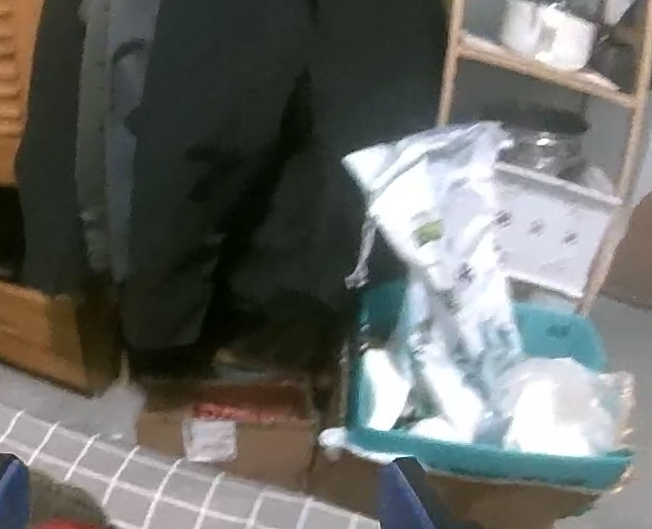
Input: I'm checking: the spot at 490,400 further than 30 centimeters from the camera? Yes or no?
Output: yes
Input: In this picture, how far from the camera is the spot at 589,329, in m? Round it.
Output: I'd estimate 0.73 meters.
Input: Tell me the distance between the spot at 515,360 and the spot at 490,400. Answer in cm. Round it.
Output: Around 7 centimeters, point to point.
